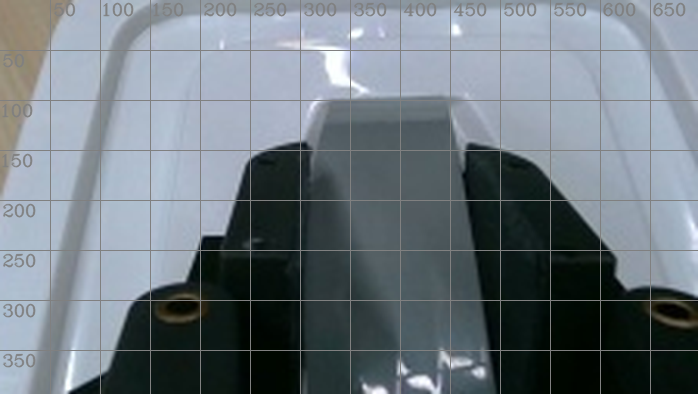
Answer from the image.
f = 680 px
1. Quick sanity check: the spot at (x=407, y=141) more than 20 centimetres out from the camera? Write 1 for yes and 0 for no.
0
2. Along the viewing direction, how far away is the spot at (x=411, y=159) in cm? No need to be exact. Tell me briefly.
The spot at (x=411, y=159) is at a depth of 10 centimetres.
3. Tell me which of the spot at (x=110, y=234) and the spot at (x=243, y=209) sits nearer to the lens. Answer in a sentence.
Weighing the spot at (x=110, y=234) against the spot at (x=243, y=209) for camera distance, the nearer is the spot at (x=243, y=209).
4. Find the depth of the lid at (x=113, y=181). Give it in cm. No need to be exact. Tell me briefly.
The lid at (x=113, y=181) is at a depth of 16 centimetres.
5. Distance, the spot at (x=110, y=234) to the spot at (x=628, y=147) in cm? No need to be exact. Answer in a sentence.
From the spot at (x=110, y=234) to the spot at (x=628, y=147) it is 13 centimetres.
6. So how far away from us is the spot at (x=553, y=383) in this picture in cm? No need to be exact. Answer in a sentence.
The spot at (x=553, y=383) appears at a camera distance of 8 centimetres.
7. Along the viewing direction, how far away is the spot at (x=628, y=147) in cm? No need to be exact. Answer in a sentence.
The spot at (x=628, y=147) lies at roughly 17 centimetres from the camera.
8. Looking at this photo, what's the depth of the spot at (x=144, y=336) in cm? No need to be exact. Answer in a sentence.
The camera is separated from the spot at (x=144, y=336) by 7 centimetres.
